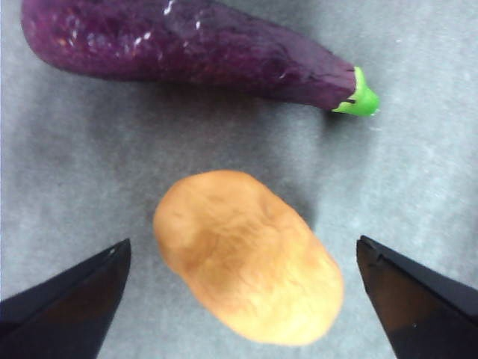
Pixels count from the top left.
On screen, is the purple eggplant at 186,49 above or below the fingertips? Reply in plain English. In the camera image, the purple eggplant at 186,49 is above the fingertips.
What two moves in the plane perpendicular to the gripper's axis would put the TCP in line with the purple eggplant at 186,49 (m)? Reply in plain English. The alignment correction needed for the purple eggplant at 186,49 in gripper coordinates is 0.023 meters left and 0.073 meters up.
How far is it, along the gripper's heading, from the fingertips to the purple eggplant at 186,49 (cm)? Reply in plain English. In the pointing direction, the distance still to close between the jaws and the purple eggplant at 186,49 is 3.1 centimeters.
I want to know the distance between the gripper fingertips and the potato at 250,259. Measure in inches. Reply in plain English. The gap between the jaw tips and the potato at 250,259 is about 0.2 inches.
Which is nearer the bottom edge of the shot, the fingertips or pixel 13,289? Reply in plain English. Pixel 13,289 is nearer the bottom of the shot than the fingertips.
